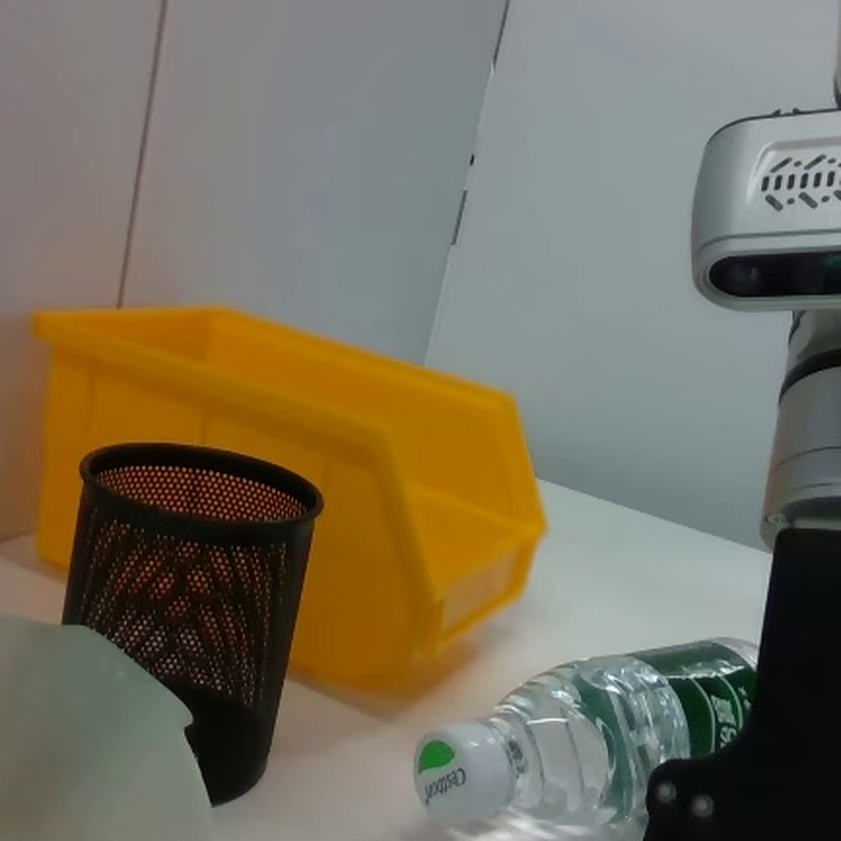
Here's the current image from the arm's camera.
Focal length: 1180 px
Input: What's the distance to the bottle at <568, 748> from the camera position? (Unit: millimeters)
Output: 409 millimeters
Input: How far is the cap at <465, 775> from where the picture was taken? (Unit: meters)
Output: 0.39 meters
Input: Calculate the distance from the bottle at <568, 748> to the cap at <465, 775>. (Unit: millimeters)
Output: 42 millimeters
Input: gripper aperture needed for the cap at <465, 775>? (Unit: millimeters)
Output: 33 millimeters
